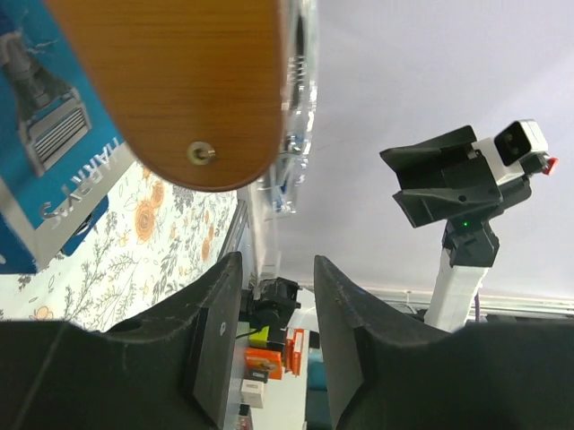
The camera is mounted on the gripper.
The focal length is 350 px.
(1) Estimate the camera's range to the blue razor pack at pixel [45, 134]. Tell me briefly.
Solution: The blue razor pack at pixel [45, 134] sits about 6.3 in away.
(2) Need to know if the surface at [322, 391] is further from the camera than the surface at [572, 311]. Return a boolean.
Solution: true
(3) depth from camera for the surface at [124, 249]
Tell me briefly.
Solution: Approximately 13.3 in.
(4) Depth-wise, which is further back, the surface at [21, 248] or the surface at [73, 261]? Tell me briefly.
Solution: The surface at [73, 261] lies farther out.
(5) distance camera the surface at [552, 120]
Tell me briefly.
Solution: 26.5 in, roughly.
